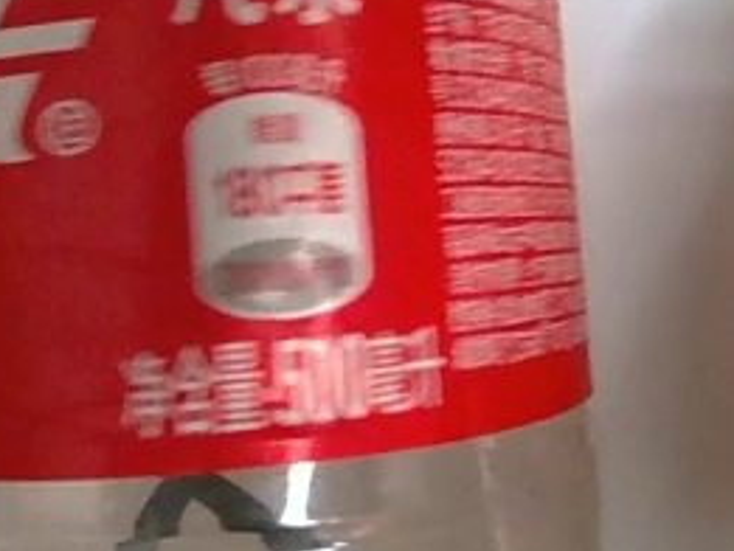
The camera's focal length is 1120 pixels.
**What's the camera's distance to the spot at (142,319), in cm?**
About 6.6 centimeters.

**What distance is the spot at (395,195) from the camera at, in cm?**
The spot at (395,195) sits about 7.1 centimeters away.

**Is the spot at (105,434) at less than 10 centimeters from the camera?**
yes

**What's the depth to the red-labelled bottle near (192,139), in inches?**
I'd say 2.6 inches.

